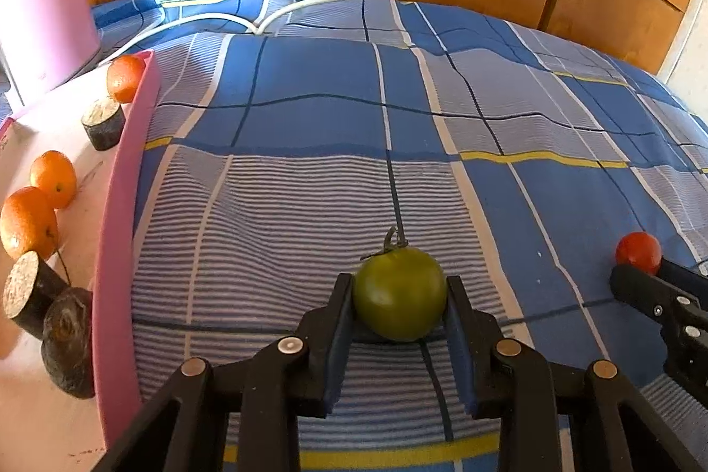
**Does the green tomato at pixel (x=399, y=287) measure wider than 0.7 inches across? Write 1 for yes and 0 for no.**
1

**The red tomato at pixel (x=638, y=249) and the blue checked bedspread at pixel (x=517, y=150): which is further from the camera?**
blue checked bedspread

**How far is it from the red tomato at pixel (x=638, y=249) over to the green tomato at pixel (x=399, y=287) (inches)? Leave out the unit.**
5.1

